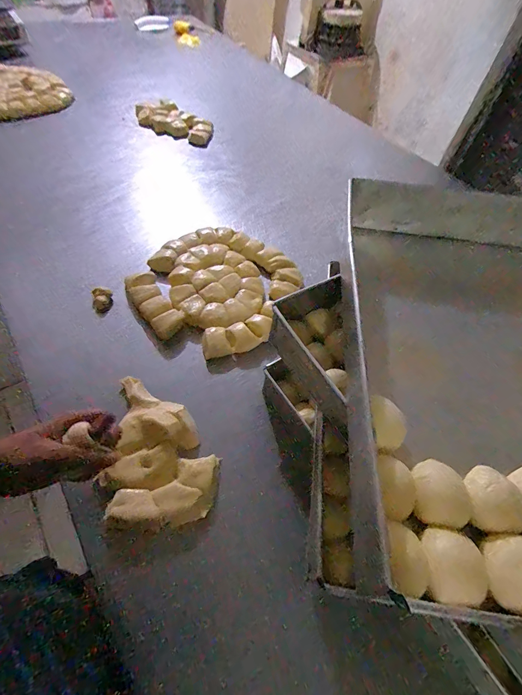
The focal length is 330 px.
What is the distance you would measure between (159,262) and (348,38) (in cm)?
247.3

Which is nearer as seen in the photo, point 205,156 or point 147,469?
point 147,469

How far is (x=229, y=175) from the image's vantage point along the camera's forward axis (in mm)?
855

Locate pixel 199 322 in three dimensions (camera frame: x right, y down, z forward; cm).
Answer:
(-10.4, -4.2, 55.8)

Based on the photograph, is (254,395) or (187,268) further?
(187,268)

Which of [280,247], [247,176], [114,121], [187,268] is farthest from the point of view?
[114,121]

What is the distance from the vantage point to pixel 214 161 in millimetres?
881

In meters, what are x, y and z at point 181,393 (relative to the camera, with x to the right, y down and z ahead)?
(-0.125, 0.072, 0.525)

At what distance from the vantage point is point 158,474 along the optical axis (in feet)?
1.370

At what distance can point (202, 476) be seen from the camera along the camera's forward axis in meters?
0.415

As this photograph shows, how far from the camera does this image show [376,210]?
0.435 m

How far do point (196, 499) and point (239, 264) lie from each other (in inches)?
16.65

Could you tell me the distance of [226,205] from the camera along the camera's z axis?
81.1 centimetres

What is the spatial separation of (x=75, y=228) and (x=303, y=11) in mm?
2378

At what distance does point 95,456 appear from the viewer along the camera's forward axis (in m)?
0.322

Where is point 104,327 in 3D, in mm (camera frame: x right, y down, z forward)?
(-261, -34, 555)

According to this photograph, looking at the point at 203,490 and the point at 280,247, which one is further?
the point at 280,247

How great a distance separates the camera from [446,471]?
234 millimetres

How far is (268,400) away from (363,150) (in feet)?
2.437

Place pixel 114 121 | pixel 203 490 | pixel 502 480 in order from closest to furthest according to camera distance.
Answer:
1. pixel 502 480
2. pixel 203 490
3. pixel 114 121

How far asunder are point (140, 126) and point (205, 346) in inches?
36.30

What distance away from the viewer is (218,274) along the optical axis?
24.63 inches

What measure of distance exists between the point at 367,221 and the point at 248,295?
0.237 meters
